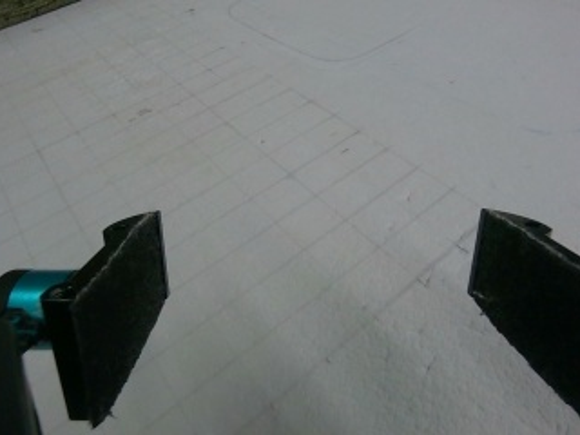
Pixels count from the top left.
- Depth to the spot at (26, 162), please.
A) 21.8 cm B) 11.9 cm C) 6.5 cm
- A) 21.8 cm
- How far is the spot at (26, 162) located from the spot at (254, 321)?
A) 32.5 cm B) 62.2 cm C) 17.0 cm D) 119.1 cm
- C) 17.0 cm
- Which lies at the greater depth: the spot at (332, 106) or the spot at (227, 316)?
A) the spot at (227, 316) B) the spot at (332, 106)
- B) the spot at (332, 106)
